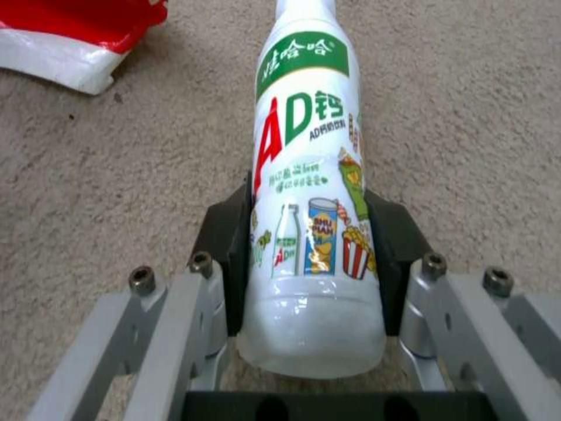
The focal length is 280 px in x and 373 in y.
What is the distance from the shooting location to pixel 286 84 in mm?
111

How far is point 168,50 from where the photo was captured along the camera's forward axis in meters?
0.18

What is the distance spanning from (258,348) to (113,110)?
0.439 ft

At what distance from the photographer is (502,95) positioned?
17.0 centimetres

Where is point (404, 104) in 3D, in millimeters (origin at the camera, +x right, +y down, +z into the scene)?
(71, -46, 164)

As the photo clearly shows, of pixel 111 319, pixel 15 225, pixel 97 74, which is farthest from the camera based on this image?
pixel 97 74

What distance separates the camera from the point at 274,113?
0.361ft

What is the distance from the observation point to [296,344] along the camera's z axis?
85mm

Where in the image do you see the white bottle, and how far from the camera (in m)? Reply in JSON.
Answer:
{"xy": [309, 198], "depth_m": 0.095}

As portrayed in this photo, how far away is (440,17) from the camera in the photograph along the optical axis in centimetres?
19.4

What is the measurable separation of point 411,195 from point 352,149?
5.3 centimetres

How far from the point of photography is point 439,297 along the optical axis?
74 millimetres

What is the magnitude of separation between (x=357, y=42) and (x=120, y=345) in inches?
7.05

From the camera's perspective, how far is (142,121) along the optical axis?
0.16m

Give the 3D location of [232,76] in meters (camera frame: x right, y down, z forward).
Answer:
(-0.029, -0.059, 0.168)

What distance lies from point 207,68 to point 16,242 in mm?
115

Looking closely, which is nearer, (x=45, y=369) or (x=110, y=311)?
(x=110, y=311)
